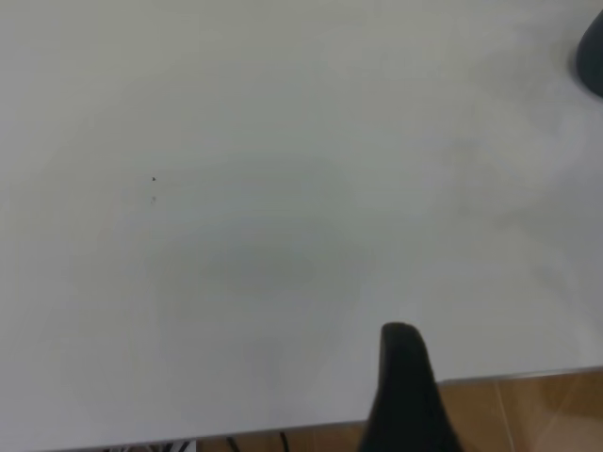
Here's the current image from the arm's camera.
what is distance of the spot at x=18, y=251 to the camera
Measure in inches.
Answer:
approximately 20.2 inches
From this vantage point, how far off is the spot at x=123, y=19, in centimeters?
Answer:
approximately 62.9 centimeters
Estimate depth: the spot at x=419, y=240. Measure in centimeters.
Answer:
approximately 52.5 centimeters
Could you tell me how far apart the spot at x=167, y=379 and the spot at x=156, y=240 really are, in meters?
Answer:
approximately 0.124 meters
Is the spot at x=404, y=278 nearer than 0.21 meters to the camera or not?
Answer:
no
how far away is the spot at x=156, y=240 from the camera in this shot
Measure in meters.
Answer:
approximately 0.520 meters
